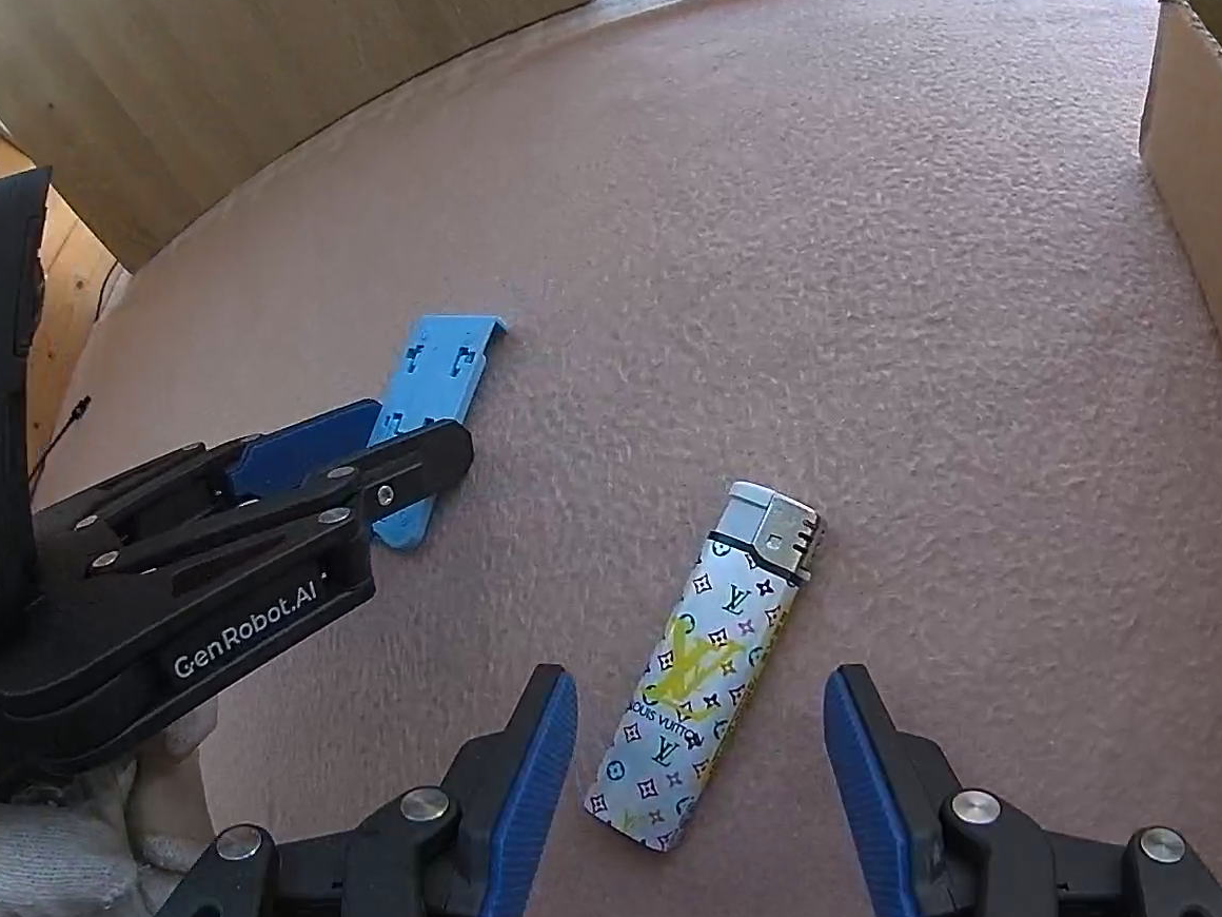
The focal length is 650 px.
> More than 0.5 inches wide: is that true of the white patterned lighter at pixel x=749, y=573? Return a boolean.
True
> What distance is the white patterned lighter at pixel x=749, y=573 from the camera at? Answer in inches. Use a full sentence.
The distance between the lens and the white patterned lighter at pixel x=749, y=573 is 5.5 inches.
